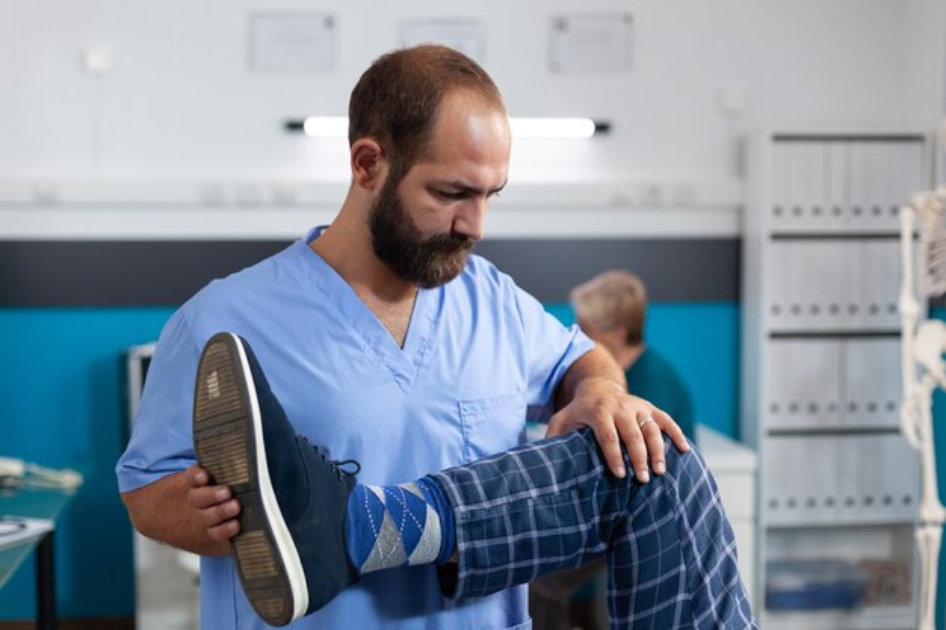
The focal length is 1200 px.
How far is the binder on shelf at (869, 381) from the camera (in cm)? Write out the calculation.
Opposite edges: (872, 338), (872, 425)
Physical size ≈ 28.0 cm
Size in pixels = 425 - 338 = 87 px
Depth = focal length * physical size / size in pixels = 1200 * 28.0 / 87 = 386.2 cm
